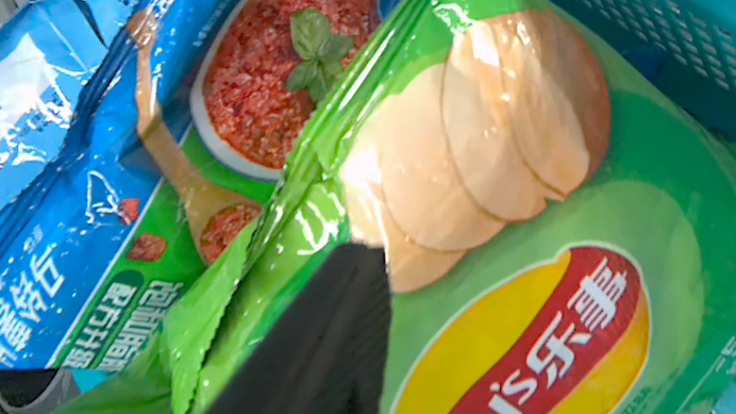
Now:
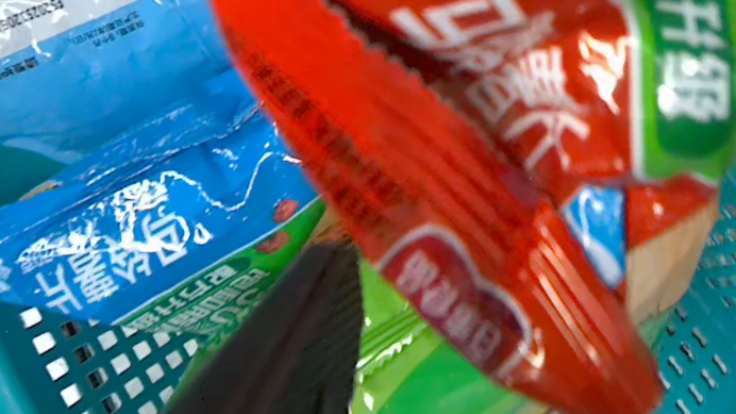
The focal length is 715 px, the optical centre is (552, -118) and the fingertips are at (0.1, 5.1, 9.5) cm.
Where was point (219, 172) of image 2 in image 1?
[74, 194]
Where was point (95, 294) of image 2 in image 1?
[19, 342]
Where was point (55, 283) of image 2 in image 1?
out of view
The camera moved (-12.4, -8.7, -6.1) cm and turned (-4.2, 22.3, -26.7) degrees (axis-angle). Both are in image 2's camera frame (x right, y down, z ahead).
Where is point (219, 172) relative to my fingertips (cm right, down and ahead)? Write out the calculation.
In image 1: (74, 194)
Lens distortion: small
With the camera's turn undone = (74, 194) rotated by (4.2, -22.3, 26.7) degrees = (-634, -173)
Shift in x = -634 - 219 = -853 px
Pixels from centre = -634 - 552 = -1186 px
Depth = (focal length * move right - pixels from centre * move ahead) / shift = (715 * (-12.4) - (-1186) * (-6.1)) / (-853) = (-8866 - 7234.6) / (-853) = -16100.6 / (-853) = 18.9 cm
Right of the camera ~ -8.8 cm
Down from the camera ~ 7.2 cm
Offset = (right, down, depth) - fingertips = (-8.8, 7.2, 18.9) - (0.1, 5.1, 9.5) = (-8.9, 2.1, 9.4) cm
Is that point where the fingertips would close? no
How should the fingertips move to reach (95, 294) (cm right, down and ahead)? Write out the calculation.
In image 1: (19, 342)
Lens distortion: small
With the camera's turn undone = (19, 342) rotated by (4.2, -22.3, 26.7) degrees = (-875, -2)
Shift in x = -875 - 95 = -970 px
Pixels from centre = -875 - 552 = -1427 px
Depth = (focal length * move right - pixels from centre * move ahead) / shift = (715 * (-12.4) - (-1427) * (-6.1)) / (-970) = (-8866 - 8704.7) / (-970) = -17570.7 / (-970) = 18.1 cm
Right of the camera ~ -11.6 cm
Down from the camera ~ 9.7 cm
Offset = (right, down, depth) - fingertips = (-11.6, 9.7, 18.1) - (0.1, 5.1, 9.5) = (-11.7, 4.6, 8.6) cm
Is that point where the fingertips would close? no
